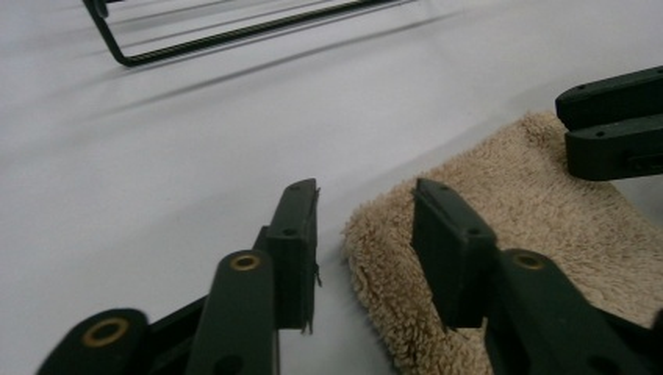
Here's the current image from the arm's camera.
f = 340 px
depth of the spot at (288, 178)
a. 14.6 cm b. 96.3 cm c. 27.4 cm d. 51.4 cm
a
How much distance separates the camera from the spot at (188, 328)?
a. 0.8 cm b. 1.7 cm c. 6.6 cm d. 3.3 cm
c
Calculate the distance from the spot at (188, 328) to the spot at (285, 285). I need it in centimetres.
2.1 cm
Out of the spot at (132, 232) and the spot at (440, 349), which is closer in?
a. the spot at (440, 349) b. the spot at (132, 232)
a
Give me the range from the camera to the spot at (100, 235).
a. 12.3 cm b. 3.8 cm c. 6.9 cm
a
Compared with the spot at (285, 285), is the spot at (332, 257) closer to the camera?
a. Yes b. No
b
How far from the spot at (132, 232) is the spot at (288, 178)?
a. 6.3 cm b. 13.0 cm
a
